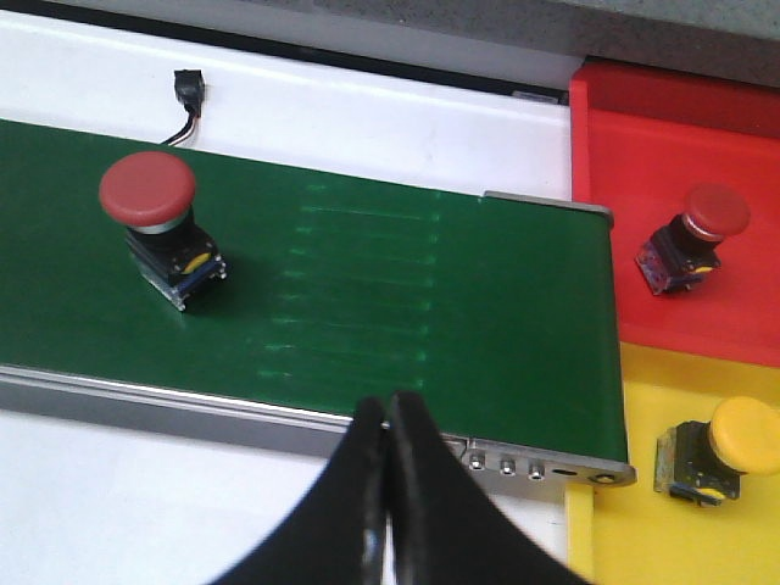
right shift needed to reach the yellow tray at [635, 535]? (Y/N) Y
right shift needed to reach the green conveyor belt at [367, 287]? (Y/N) N
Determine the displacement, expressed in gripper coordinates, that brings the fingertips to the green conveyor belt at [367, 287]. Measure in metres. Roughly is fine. Move the gripper 0.01 metres left, 0.05 metres down and 0.20 metres forward.
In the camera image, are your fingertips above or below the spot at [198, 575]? In the camera image, the fingertips are above the spot at [198, 575].
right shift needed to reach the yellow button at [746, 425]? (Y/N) Y
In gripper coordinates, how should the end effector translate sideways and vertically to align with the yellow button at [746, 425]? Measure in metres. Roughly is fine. Aligning the claw with the yellow button at [746, 425] in the tool frame takes 0.17 metres right and 0.10 metres down.
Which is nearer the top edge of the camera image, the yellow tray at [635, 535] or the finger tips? The finger tips are nearer the top of the camera image than the yellow tray at [635, 535].
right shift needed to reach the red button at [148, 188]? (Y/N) N
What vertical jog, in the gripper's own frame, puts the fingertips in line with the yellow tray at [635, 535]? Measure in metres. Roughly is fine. In the gripper frame, the vertical correction needed to align with the yellow tray at [635, 535] is 0.18 metres down.
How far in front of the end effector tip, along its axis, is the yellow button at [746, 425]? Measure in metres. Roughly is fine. Close to 0.15 metres.
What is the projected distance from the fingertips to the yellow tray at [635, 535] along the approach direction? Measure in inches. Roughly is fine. 6 inches from the fingertips.
